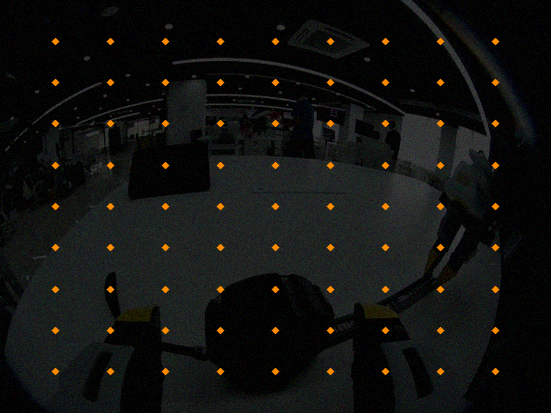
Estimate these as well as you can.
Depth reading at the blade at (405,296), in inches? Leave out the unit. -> 6.5
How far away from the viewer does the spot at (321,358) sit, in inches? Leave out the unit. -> 4.8
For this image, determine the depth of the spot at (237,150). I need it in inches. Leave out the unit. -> 111.6
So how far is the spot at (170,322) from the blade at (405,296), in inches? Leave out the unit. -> 10.6
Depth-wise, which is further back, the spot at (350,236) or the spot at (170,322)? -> spot at (350,236)
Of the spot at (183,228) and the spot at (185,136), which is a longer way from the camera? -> spot at (185,136)
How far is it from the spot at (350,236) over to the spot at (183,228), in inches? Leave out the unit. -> 11.4
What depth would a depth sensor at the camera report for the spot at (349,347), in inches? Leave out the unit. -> 5.0
